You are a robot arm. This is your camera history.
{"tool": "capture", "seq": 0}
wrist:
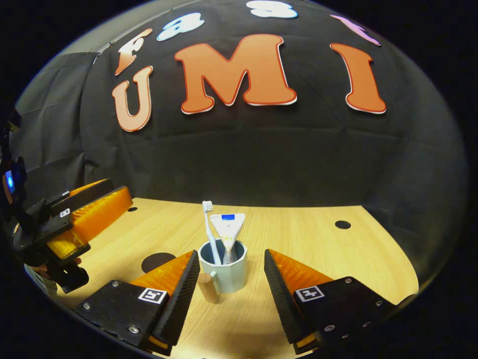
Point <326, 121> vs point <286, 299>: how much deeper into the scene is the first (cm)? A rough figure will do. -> 36 centimetres
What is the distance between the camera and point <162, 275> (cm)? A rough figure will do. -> 9 centimetres
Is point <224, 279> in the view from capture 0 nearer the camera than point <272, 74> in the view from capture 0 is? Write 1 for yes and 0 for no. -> 1
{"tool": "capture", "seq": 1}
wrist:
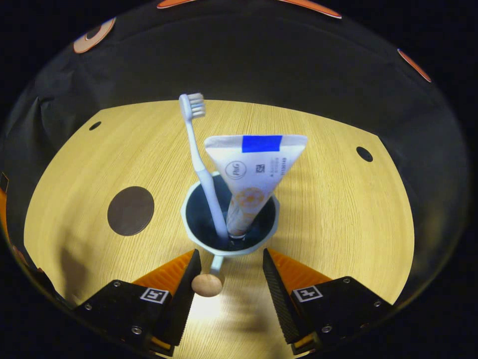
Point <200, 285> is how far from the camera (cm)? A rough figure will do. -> 9 centimetres
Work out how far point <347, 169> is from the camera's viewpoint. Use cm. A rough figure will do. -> 29 centimetres
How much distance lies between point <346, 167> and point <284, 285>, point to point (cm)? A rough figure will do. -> 31 centimetres
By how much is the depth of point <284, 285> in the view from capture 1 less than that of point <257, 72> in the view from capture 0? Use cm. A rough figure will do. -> 32 centimetres
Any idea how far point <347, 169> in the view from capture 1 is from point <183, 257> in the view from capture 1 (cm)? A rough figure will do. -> 35 centimetres
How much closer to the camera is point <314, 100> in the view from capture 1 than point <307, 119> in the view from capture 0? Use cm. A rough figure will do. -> 8 centimetres
